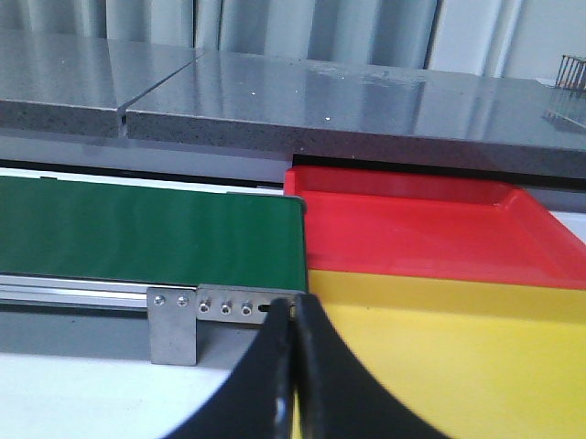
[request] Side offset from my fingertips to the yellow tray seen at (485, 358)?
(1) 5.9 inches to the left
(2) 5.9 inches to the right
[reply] 2
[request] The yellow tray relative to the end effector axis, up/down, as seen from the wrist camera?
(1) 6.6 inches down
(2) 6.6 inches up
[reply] 1
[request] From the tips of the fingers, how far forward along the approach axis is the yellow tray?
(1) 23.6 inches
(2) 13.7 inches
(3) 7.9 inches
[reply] 3
